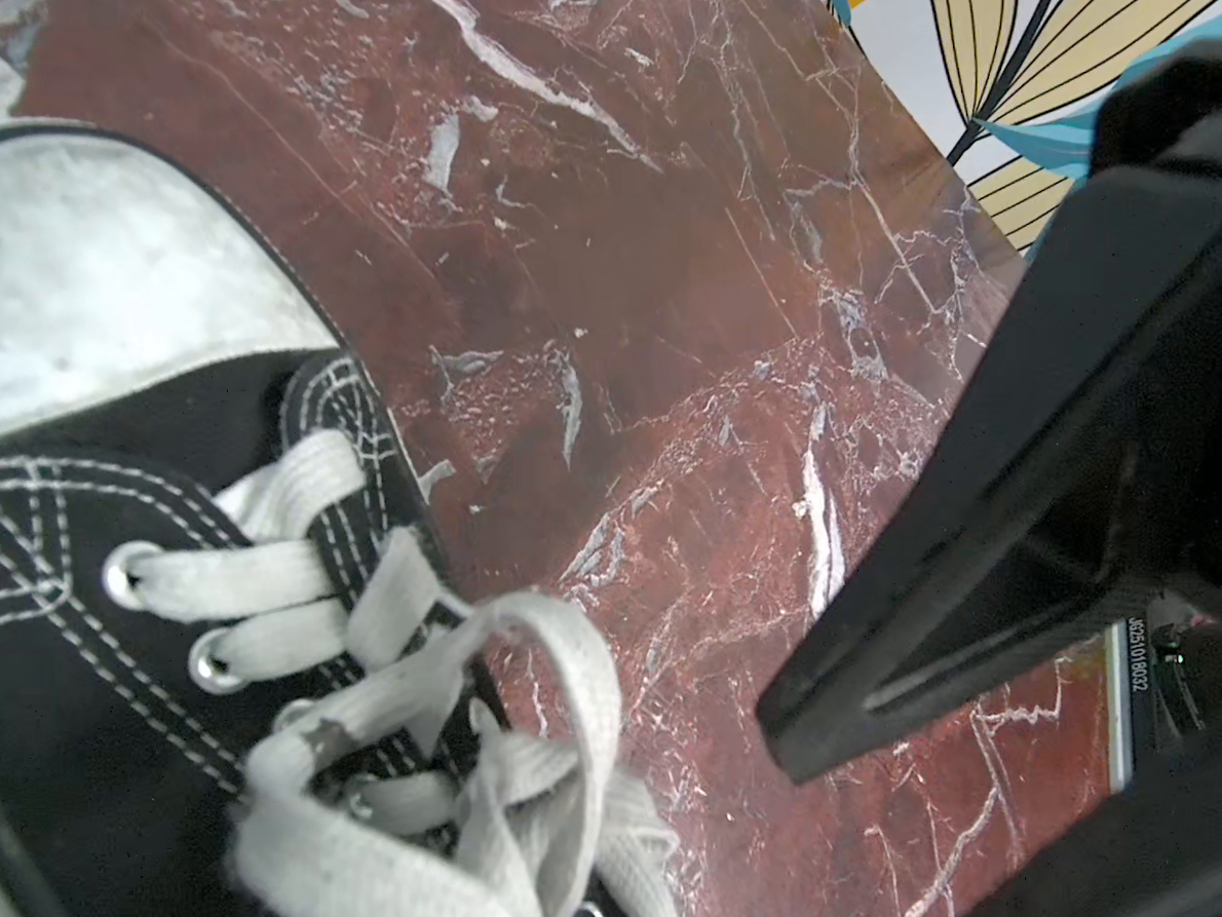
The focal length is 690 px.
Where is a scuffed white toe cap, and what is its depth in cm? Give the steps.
Location: (76, 276)
Endpoints: (24, 132), (100, 403)
Apparent size = √((100 - 24)² + (403 - 132)²) = 281 px
Actual size ≈ 4.6 cm
Distance from the camera = focal length · actual size / apparent size = 690 · 4.6 / 281 = 11.3 cm
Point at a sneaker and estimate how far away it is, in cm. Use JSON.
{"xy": [151, 636], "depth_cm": 10.4}
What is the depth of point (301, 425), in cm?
11.2
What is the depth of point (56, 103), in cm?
15.6
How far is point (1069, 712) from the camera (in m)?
0.304
